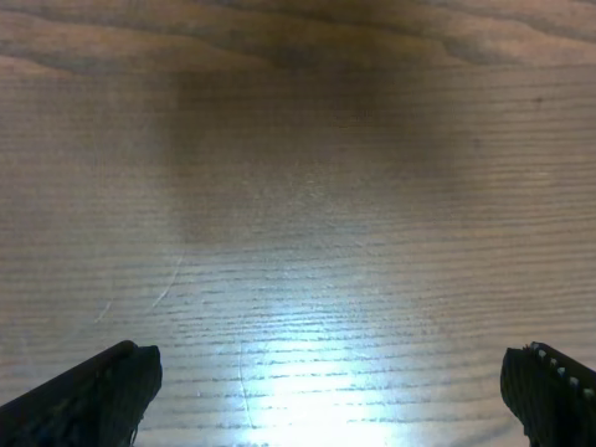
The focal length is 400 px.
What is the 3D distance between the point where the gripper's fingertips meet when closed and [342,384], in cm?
10.9

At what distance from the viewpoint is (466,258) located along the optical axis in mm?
191

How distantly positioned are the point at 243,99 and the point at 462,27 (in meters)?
0.106

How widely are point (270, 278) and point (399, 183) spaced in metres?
0.074

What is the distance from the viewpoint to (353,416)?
196 millimetres

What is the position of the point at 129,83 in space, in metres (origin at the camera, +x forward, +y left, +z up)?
(0.175, 0.070, 0.058)

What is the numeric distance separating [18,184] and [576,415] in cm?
20.5

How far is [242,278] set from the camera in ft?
0.609

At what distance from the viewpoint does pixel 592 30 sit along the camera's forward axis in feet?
0.599

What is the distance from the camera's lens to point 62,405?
7.3 cm

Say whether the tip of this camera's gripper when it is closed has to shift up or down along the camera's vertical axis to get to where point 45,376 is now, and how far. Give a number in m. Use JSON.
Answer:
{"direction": "down", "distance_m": 0.033}

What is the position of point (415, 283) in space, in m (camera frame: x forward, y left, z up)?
(0.190, -0.057, -0.029)

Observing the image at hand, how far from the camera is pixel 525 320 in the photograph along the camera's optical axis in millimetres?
196

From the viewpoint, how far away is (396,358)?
194mm

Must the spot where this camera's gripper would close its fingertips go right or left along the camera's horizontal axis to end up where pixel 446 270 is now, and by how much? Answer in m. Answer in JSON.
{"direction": "right", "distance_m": 0.065}

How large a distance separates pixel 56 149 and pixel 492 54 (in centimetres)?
19.7

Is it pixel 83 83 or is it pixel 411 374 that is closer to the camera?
pixel 83 83

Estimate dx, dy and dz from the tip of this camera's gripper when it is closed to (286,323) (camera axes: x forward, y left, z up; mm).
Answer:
(94, 13, -13)

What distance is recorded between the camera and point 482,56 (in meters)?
0.181

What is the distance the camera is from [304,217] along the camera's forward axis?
0.605ft

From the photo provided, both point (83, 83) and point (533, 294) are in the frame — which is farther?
point (533, 294)

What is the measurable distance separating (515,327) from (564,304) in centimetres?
2.9

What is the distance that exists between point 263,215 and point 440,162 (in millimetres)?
86

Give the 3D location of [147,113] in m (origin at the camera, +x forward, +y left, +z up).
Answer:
(0.176, 0.063, 0.046)
